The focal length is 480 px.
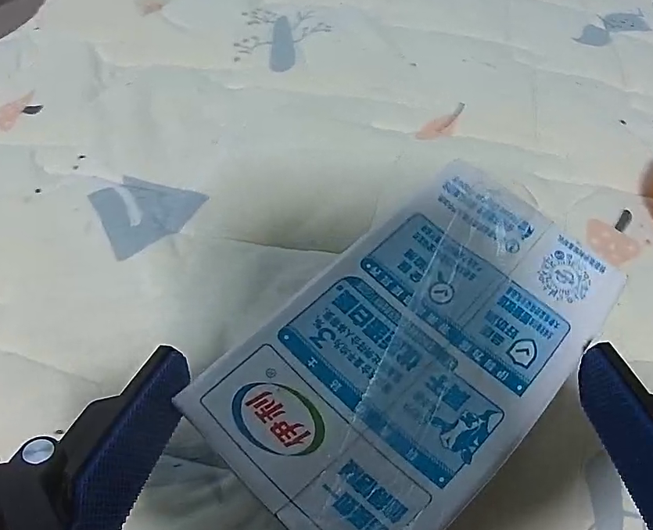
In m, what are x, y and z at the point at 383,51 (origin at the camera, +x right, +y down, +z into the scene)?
(0.027, -0.106, 0.223)

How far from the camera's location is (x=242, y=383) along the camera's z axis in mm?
106

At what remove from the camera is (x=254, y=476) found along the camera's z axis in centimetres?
9.5

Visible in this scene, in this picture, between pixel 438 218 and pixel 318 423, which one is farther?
pixel 438 218

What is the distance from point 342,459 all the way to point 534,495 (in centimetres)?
7.2

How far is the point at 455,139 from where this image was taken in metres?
0.20

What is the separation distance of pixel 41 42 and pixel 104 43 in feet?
0.17

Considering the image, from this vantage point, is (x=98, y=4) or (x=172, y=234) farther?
(x=98, y=4)

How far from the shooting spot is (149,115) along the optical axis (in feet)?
0.66

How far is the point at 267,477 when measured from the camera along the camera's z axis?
0.312ft

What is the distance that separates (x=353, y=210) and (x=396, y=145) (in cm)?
3.8

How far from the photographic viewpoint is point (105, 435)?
81 mm

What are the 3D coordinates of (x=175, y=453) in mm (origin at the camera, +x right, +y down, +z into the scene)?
(-47, 59, 136)

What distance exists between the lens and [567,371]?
10.3 centimetres

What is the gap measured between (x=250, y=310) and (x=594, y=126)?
0.18m

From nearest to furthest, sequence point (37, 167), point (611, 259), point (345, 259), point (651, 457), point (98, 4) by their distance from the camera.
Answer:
1. point (651, 457)
2. point (345, 259)
3. point (611, 259)
4. point (37, 167)
5. point (98, 4)

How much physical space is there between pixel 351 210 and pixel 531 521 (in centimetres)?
12.5

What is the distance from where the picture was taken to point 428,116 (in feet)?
0.66

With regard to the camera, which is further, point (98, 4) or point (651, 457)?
point (98, 4)

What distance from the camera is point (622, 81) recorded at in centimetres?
21.9

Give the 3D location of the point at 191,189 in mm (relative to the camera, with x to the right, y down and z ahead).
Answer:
(-53, -29, 183)

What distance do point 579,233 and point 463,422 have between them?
0.361 ft

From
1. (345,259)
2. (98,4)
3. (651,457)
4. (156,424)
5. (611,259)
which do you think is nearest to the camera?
(651,457)
